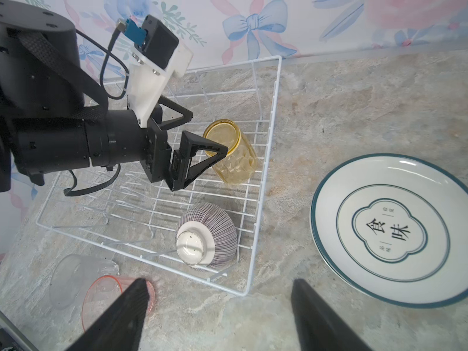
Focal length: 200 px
To bring the tool in line with the dish rack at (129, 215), nudge it left.
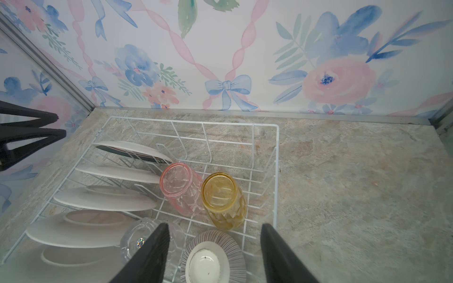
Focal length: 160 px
To bring the tool in line with the white plate at (101, 197), nudge it left.
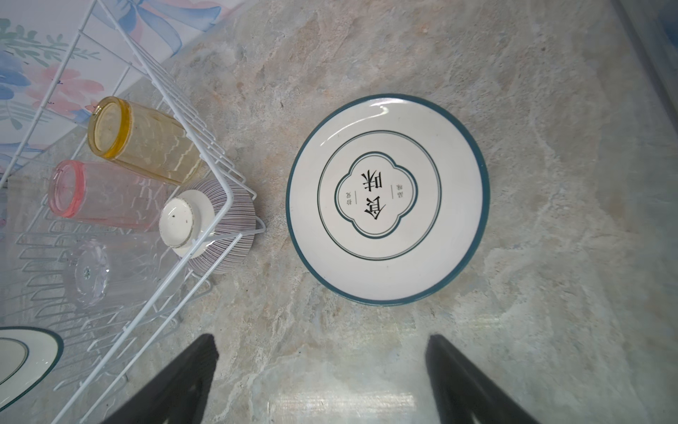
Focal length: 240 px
To bring the tool in line with the top plate at (389, 181), nudge it right.
